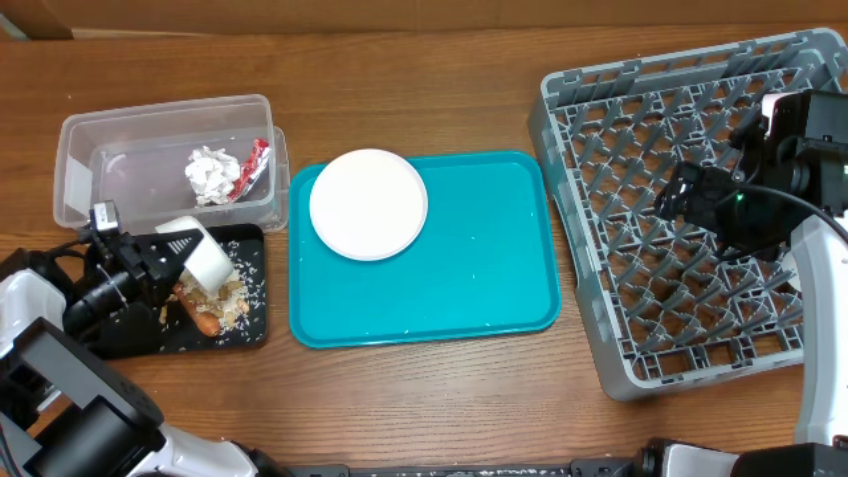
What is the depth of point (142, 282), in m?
0.70
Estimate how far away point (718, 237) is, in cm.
66.8
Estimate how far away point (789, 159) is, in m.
0.56
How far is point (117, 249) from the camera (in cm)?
70.4
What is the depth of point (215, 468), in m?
0.60
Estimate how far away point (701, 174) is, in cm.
65.0
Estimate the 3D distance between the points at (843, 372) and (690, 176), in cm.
29.9
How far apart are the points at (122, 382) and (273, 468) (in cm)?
26.8
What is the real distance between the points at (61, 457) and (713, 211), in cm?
64.0
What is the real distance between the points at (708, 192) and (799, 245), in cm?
17.0
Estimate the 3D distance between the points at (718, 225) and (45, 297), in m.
0.69
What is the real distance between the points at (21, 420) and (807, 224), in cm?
64.0
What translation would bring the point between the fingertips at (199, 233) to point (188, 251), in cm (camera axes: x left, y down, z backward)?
0.5, 2.2, 2.3
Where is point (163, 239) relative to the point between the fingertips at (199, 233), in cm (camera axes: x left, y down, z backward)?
3.5, 0.7, 2.8
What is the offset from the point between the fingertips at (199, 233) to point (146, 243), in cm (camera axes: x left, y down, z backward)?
4.9, 1.2, 4.3
